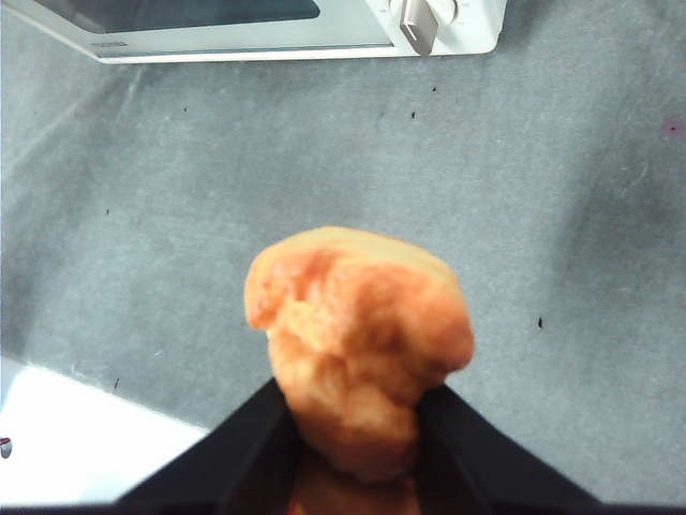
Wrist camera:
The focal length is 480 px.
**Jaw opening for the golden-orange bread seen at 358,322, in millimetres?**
Approx. 39mm

